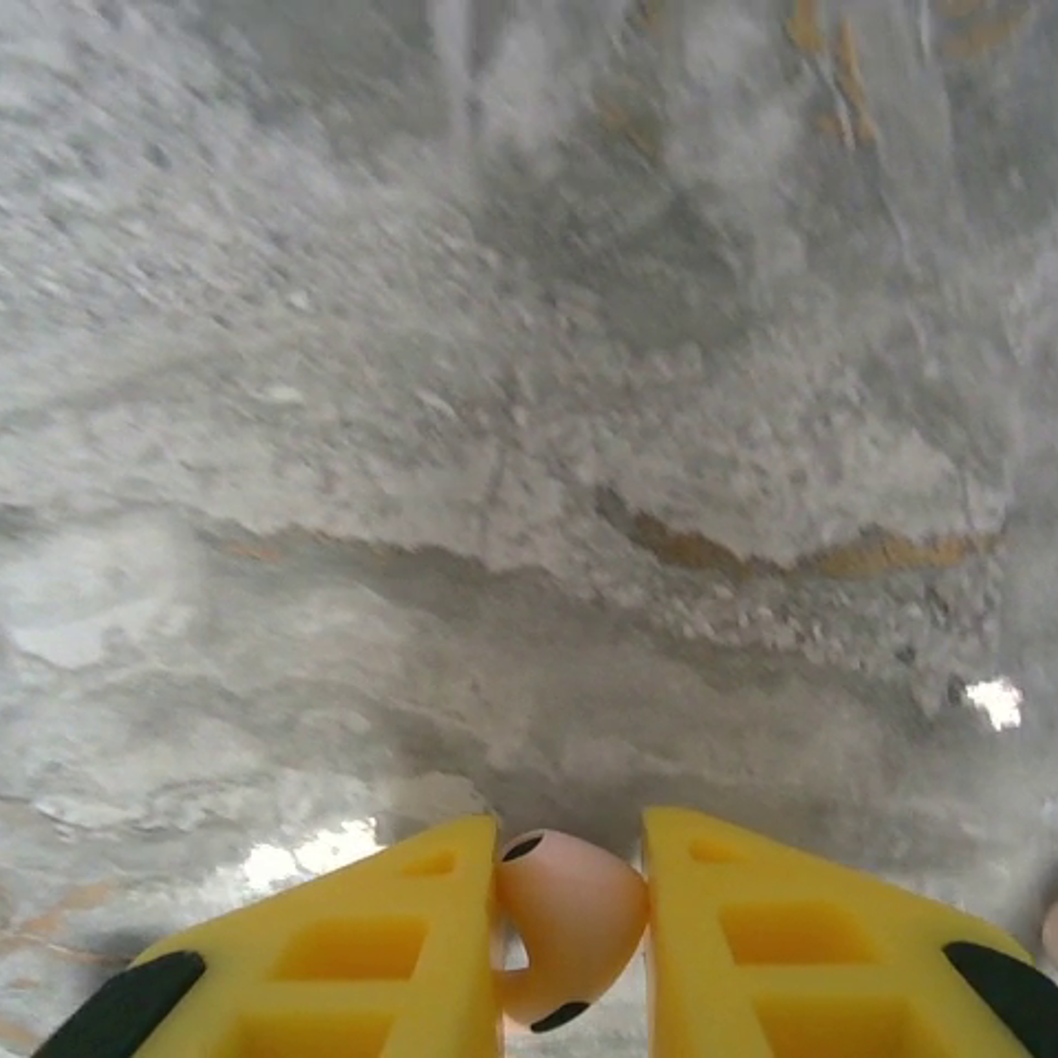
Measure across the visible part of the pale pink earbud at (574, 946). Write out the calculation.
True span ≈ 1.8 cm
Endpoints: (570, 837), (577, 1009)
Span in pixels = √((577 - 570)² + (1009 - 837)²) = 172 px
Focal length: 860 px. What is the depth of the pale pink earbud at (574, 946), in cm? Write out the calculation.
Distance = focal length · true span / span in pixels = 860 · 1.8 / 172 = 9.0 cm
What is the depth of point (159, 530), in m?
0.089
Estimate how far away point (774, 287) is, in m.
0.080
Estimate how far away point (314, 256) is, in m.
0.081
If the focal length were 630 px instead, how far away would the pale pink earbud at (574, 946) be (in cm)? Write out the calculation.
Distance = focal length · true span / span in pixels = 630 · 1.8 / 172 = 6.6 cm
